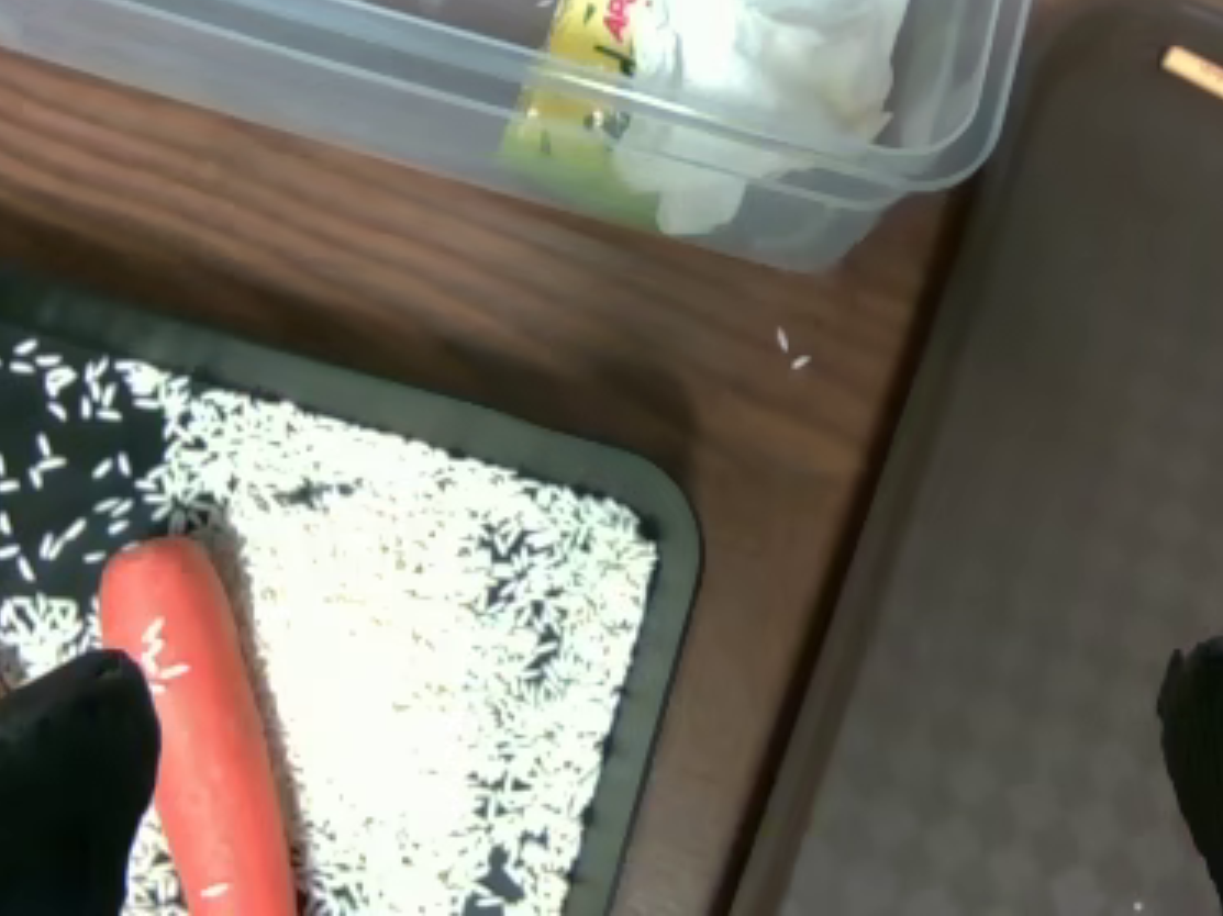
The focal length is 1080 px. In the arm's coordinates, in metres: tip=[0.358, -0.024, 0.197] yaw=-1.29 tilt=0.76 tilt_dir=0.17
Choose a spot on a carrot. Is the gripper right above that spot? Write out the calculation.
Carrot: at (169, 624)
Spot straight below the gripper: (579, 672)
Offset right in the image ≈ -0.099 m
Offset up in the image ≈ 0.010 m
Image right, in the arm's axes = (cos(yaw), sin(yaw)) = (cos(-1.29), sin(-1.29)) = (0.277, -0.961)
Image up, in the arm's axes = (-sin(yaw), cos(yaw)) = (0.961, 0.277)
Move = offset right × image right + offset up × image up = -0.099 × (0.277, -0.961) + 0.010 × (0.961, 0.277) = (-0.018, 0.098) m
Target = tip + move = (0.358, -0.024) + (-0.018, 0.098) = (0.340, 0.074) m
Length of the move = √((-0.018)² + 0.098²) = 0.100 m
Lined up (within 0.02 m)? 0.100 ≥ 0.02, so no
